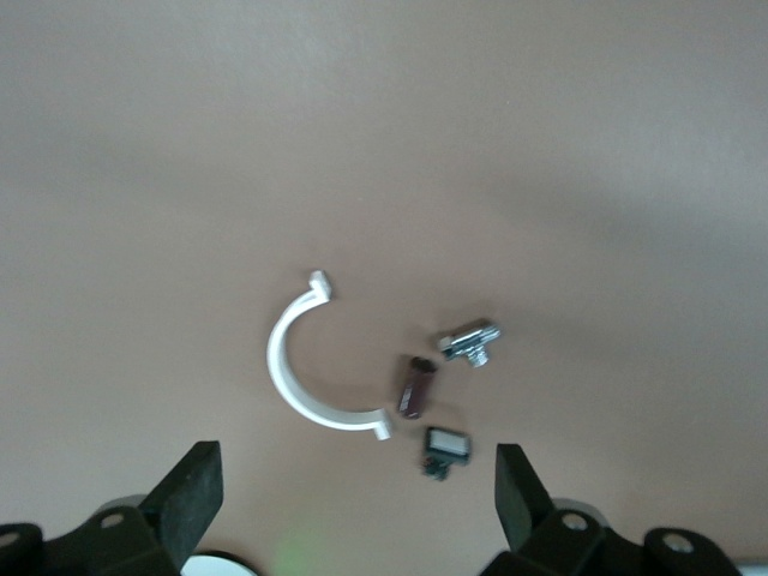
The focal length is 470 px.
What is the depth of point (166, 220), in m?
0.461
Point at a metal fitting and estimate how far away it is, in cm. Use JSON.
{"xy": [468, 341], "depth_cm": 46.7}
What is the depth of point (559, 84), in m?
0.389
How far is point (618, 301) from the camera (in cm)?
45.5
